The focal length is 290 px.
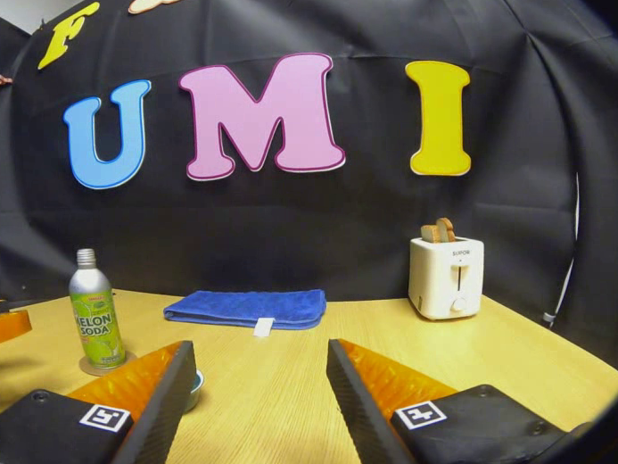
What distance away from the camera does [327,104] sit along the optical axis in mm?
609

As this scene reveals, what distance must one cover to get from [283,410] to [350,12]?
0.937m

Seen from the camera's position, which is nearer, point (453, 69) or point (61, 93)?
point (453, 69)

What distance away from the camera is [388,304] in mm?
671

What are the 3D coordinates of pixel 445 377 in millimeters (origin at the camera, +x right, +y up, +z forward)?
(194, -220, 309)

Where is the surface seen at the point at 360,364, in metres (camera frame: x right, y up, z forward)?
(0.026, -0.069, 0.119)

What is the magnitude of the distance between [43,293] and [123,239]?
491 millimetres

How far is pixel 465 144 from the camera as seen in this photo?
57.7 centimetres

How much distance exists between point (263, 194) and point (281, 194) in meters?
0.044

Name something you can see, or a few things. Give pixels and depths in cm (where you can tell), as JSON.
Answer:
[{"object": "white two-slot toaster", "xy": [447, 278], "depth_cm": 48.8}, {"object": "folded blue terry towel", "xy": [246, 308], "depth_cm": 63.8}, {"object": "light wooden table", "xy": [490, 357]}]

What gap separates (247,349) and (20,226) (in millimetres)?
1020

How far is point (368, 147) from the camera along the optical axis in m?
0.623

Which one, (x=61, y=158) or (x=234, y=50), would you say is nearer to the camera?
(x=234, y=50)

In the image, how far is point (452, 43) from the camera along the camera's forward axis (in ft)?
1.686

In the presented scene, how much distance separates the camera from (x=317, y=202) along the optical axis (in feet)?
2.211

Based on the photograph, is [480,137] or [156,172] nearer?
[480,137]

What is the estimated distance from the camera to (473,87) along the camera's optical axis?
1.738 ft

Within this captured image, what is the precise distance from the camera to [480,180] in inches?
23.31
